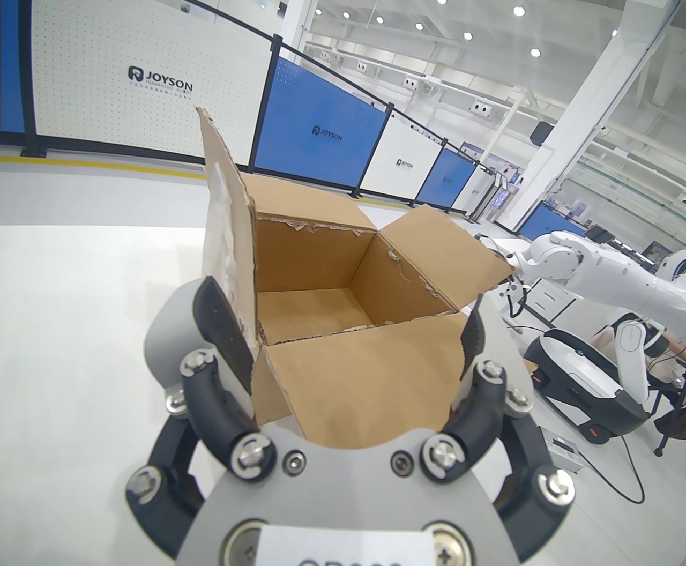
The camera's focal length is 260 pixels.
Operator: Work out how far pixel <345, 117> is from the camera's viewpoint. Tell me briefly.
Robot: The distance between the lens and pixel <345, 117> is 8.9 feet.
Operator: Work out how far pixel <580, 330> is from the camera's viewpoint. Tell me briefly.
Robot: The distance between the lens and pixel <580, 330> is 7.9 feet.
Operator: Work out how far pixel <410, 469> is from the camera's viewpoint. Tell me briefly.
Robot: The distance between the lens and pixel <410, 469> is 0.2 feet.
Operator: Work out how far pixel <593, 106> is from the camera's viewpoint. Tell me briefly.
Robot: The distance between the lens and pixel <593, 106> is 12.2 feet.
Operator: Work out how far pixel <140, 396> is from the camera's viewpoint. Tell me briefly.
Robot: The distance between the lens and pixel <140, 396> is 0.9 feet.
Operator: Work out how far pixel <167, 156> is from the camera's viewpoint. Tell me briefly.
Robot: The distance between the lens and pixel <167, 156> is 6.5 feet.
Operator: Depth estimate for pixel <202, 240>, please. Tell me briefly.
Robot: The distance between the lens and pixel <202, 240> is 1.7 feet.
